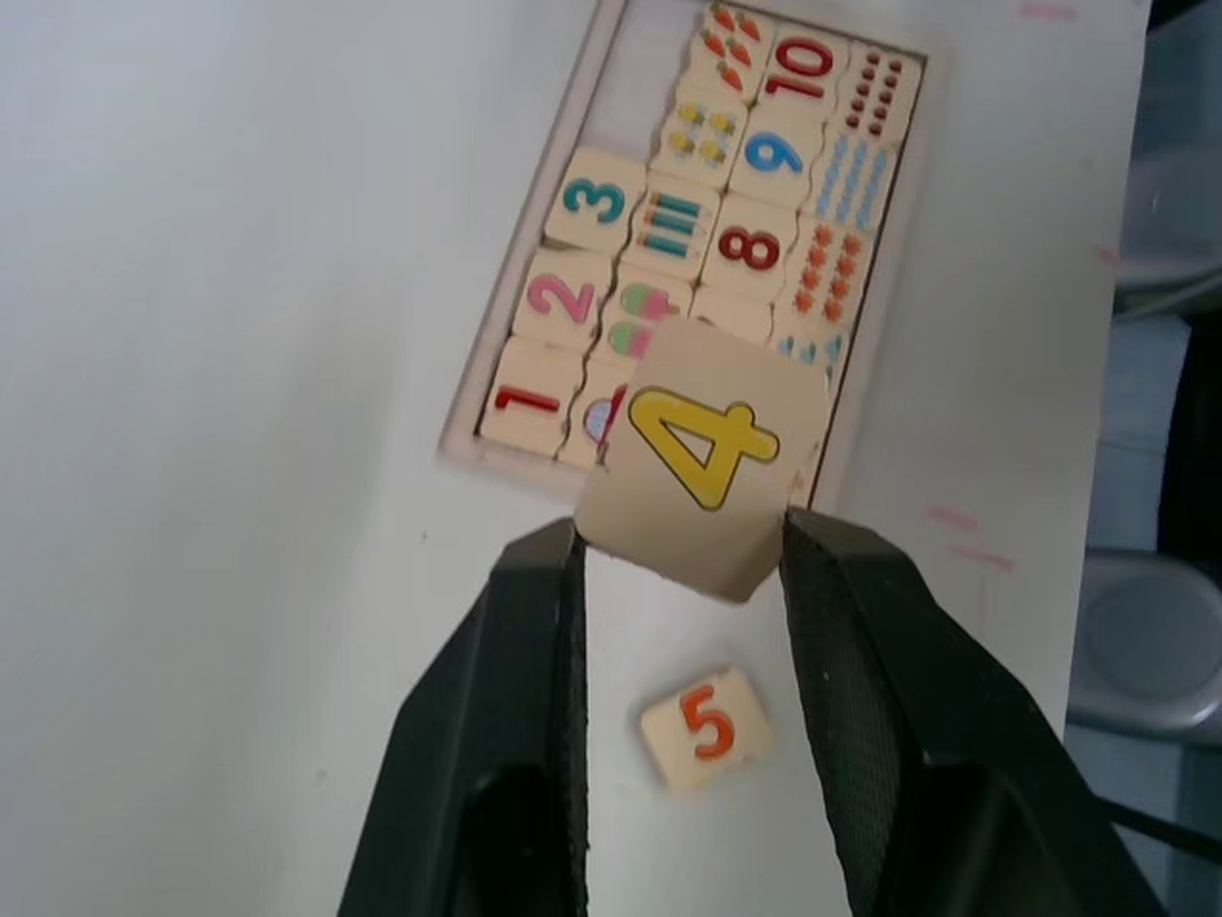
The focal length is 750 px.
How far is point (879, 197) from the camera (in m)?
0.259
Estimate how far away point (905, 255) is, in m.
0.260
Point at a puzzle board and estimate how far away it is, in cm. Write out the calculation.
Pixel: (728, 180)
Edges: (525, 208), (886, 301)
Size in pixels = √((886 - 525)² + (301 - 208)²) = 373 px
Actual size ≈ 12.8 cm
Depth = focal length × actual size / size in pixels = 750 × 12.8 / 373 = 25.7 cm
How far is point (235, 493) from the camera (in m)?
0.246
